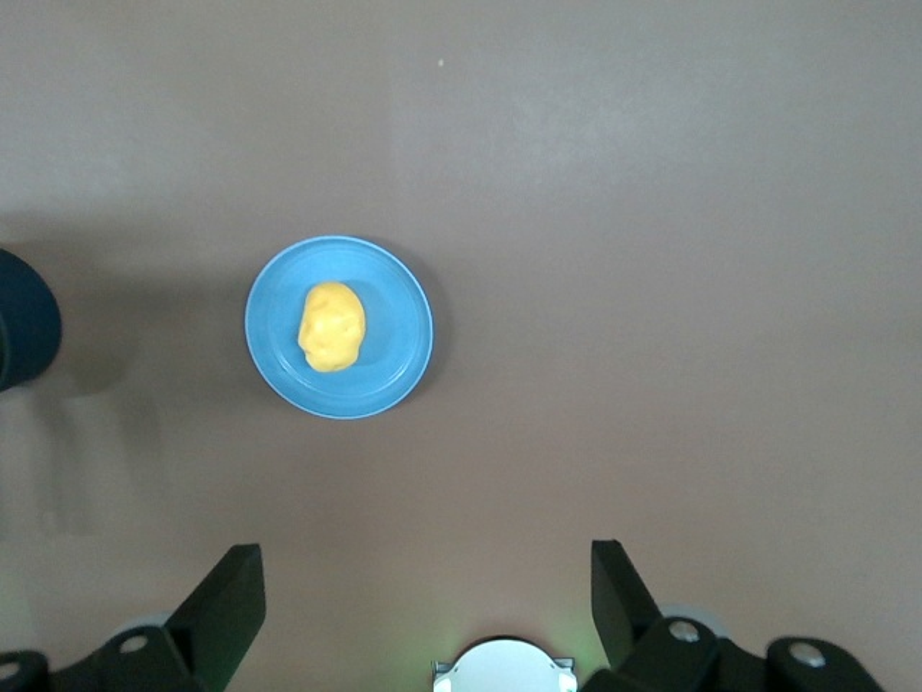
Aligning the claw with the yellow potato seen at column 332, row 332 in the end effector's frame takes 5 in to the left and 1 in up.
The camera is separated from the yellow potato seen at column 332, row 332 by 22 in.
